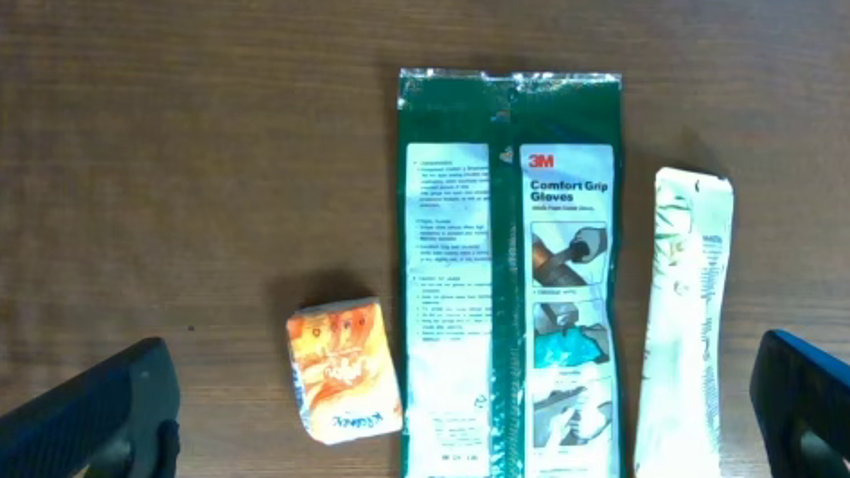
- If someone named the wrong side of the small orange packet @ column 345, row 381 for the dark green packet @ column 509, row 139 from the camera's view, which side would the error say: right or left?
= left
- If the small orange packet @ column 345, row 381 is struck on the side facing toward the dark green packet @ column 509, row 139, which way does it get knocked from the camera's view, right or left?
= left
